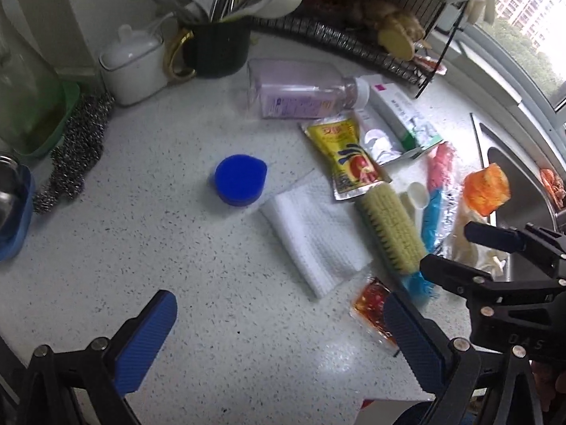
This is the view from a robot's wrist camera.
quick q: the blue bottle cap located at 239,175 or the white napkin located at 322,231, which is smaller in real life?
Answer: The blue bottle cap.
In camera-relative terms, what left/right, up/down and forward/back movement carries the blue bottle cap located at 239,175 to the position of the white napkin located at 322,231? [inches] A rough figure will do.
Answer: Right 3 in, down 2 in and forward 0 in.
